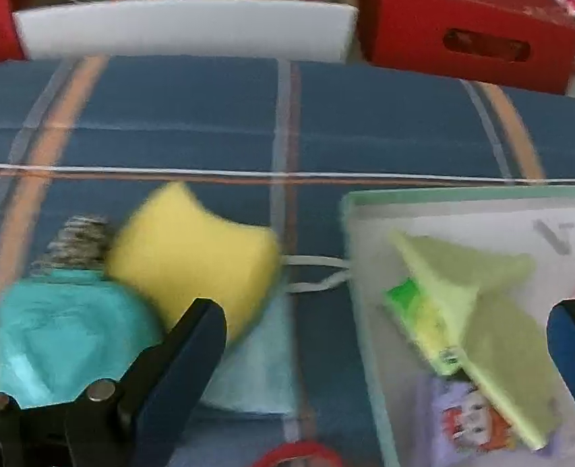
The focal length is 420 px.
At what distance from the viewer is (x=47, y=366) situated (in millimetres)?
150

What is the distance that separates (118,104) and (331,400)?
296 millimetres

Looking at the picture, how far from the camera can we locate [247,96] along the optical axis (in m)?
0.356

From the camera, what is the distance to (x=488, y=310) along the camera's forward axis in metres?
0.232

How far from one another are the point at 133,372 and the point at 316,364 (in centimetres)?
17.3

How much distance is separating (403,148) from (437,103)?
0.273 feet

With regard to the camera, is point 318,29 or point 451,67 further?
point 451,67

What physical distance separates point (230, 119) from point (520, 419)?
30.7 centimetres

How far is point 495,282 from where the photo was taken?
0.742 feet

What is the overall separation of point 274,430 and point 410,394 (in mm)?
83

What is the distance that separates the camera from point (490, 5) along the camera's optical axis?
433 millimetres

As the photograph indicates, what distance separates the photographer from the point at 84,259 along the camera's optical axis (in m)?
0.223

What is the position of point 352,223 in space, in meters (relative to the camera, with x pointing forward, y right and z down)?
(0.287, 0.045, -0.007)

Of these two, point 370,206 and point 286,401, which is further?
point 370,206

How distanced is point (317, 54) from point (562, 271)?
336 millimetres

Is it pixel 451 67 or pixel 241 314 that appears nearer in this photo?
pixel 241 314

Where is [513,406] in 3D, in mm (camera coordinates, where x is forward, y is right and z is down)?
(196, 121, 103)

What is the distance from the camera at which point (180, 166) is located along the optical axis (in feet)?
1.019

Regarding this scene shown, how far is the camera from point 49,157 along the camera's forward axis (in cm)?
30.5

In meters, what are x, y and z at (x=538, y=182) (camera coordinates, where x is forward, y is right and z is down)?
(0.327, 0.227, -0.044)

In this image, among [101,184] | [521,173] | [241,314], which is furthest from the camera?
[521,173]

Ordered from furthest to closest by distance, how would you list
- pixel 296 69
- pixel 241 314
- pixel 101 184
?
pixel 296 69 > pixel 101 184 > pixel 241 314

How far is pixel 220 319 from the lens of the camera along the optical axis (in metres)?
0.113
